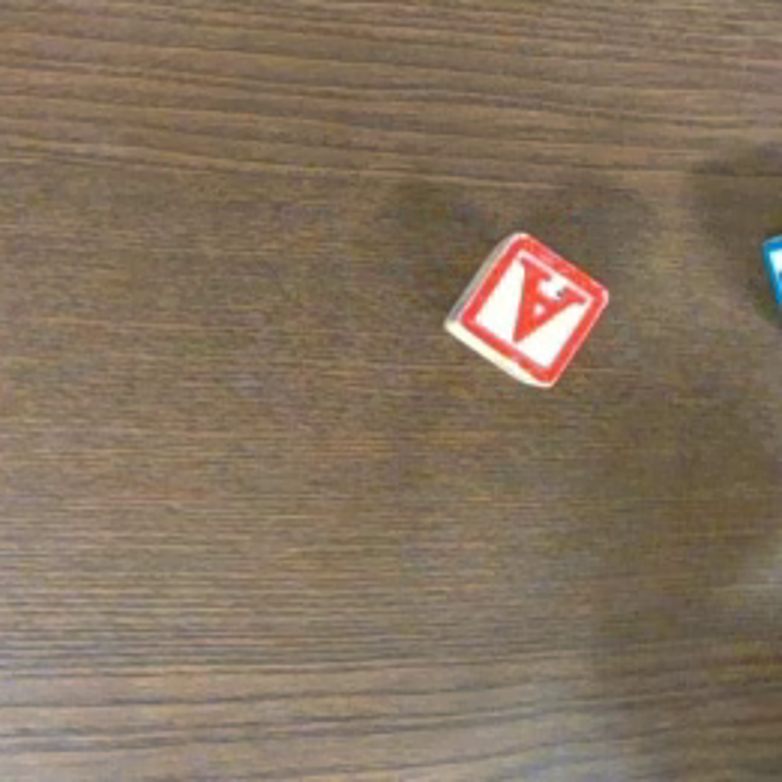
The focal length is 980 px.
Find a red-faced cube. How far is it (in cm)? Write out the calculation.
Position in the image: (528, 310)
Endpoints: (476, 275), (578, 344)
Size in the image = √((578 - 476)² + (344 - 275)²) = 123 px
Actual size ≈ 3.1 cm
Depth = focal length × actual size / size in the image = 980 × 3.1 / 123 = 24.7 cm
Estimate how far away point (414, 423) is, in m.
0.28
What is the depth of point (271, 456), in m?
0.27
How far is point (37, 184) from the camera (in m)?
0.28
